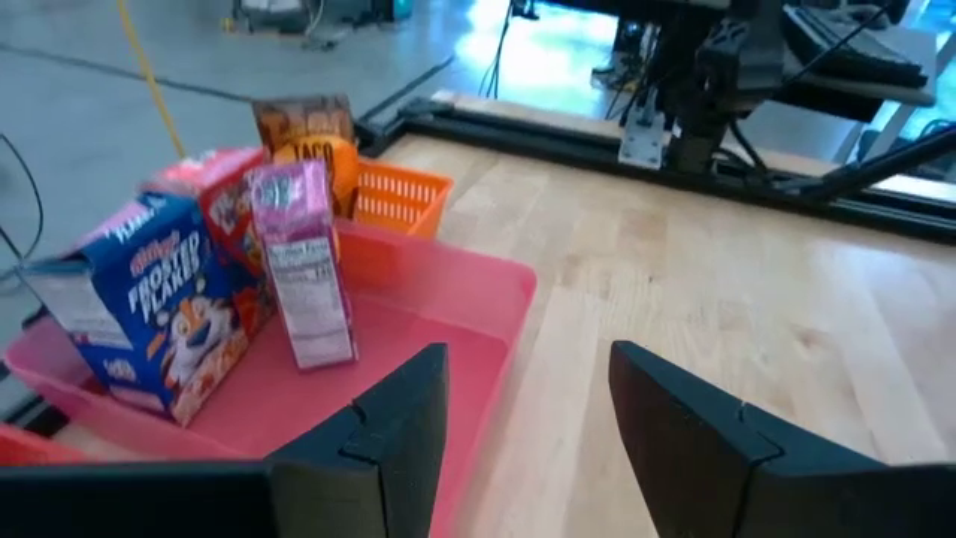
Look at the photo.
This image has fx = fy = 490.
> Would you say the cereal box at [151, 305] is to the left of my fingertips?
yep
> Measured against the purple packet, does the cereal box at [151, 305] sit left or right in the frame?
left
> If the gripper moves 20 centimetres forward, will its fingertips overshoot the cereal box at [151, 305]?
yep
